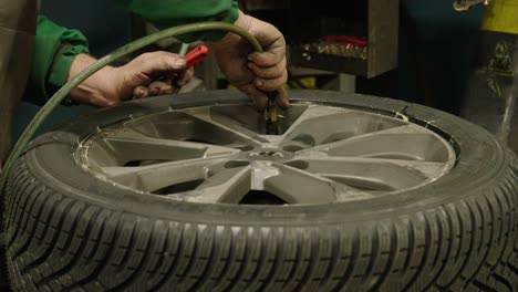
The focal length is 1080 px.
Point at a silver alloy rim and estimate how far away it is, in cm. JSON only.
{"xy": [267, 160], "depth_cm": 134.9}
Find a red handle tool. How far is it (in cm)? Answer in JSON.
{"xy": [192, 59], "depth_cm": 158.7}
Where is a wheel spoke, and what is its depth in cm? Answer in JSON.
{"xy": [372, 171], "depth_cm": 133.2}
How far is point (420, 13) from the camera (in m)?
2.008
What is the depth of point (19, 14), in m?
1.386
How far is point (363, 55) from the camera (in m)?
1.898
